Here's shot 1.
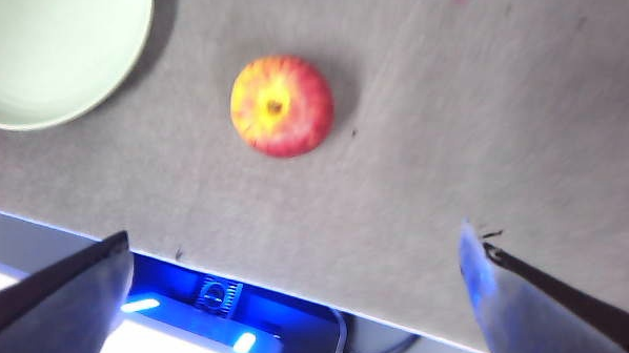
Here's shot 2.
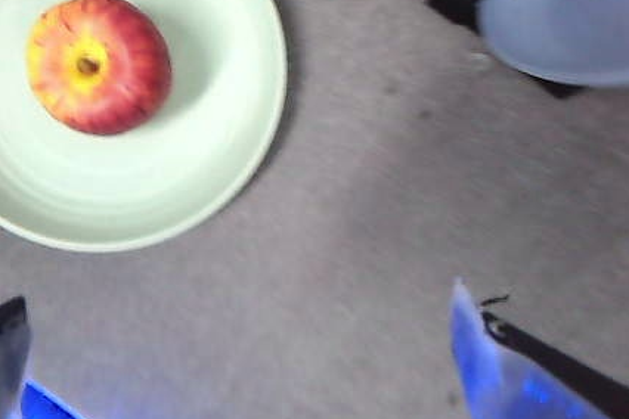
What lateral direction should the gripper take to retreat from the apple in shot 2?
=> Right.
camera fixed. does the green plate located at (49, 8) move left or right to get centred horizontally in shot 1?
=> Right.
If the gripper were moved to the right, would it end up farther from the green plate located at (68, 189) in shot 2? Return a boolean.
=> True
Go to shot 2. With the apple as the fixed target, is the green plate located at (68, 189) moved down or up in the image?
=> Up.
